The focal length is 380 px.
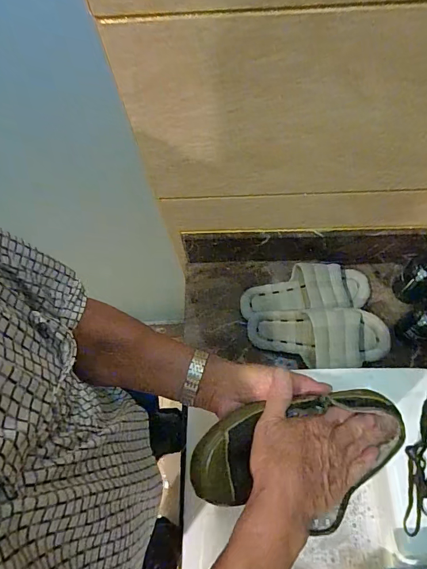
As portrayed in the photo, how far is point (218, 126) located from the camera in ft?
1.861

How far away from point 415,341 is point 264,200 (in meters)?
0.409

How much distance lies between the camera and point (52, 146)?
0.695 meters

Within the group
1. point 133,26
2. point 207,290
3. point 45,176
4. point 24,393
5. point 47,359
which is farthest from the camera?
point 207,290

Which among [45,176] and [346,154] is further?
[45,176]

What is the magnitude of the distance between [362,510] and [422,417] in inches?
7.32

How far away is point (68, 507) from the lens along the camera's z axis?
29.0cm

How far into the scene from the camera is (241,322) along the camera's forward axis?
31.80 inches

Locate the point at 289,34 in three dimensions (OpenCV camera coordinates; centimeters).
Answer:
(9.2, -30.0, 45.7)

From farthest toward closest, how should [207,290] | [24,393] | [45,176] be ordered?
[207,290] > [45,176] > [24,393]

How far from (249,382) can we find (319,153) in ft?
1.242

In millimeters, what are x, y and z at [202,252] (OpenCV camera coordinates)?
(-24, -71, 868)

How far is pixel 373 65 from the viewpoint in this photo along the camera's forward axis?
478mm

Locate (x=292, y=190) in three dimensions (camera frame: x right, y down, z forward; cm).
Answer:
(14.5, -17.1, 69.3)

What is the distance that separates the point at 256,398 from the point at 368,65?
0.438 m

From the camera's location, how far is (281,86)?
515 millimetres

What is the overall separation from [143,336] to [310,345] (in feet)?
1.267

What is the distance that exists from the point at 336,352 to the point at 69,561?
20.28 inches

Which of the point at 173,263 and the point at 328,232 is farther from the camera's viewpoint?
the point at 173,263

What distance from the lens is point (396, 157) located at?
61.6cm

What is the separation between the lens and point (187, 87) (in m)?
0.520

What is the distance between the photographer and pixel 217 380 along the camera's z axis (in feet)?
1.501

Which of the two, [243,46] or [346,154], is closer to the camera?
[243,46]
